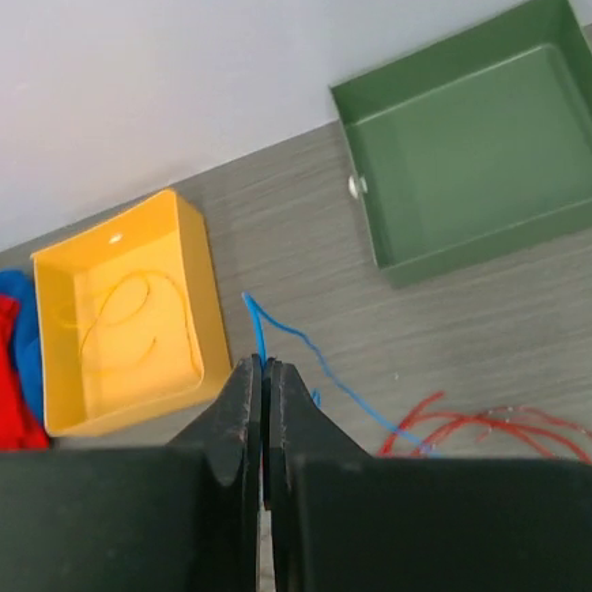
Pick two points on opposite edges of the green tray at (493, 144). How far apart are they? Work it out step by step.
Actual span ≈ 19.0 cm
Opposite edges: (437, 42), (526, 245)
Apparent span = √((526 − 437)² + (245 − 42)²) = 222 px
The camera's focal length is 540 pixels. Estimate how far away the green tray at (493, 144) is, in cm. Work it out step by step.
Depth = focal length × actual span / apparent span = 540 × 19.0 / 222 = 46.2 cm
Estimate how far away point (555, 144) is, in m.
0.441
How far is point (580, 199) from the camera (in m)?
0.424
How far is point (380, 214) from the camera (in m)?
0.487
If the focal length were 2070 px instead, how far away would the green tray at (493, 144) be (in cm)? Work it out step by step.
Depth = focal length × actual span / apparent span = 2070 × 19.0 / 222 = 177.2 cm
